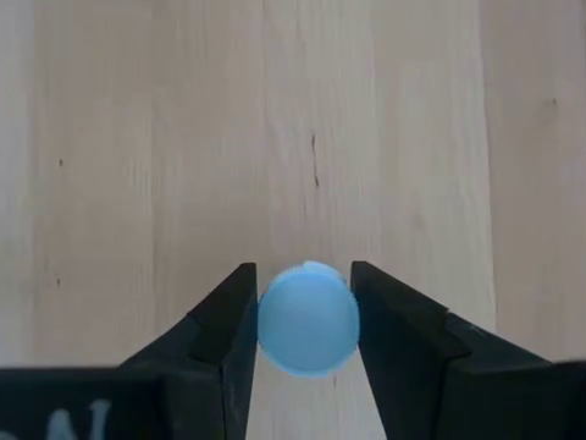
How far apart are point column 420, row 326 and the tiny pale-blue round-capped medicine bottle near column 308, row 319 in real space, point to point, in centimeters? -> About 3.1 centimeters
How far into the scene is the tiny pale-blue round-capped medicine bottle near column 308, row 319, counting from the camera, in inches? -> About 3.8 inches
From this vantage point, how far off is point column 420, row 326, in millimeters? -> About 71 millimeters
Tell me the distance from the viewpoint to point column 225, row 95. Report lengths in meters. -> About 0.160 meters
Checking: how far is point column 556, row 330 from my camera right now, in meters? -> About 0.172 meters
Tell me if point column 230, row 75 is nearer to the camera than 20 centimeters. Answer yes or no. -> Yes
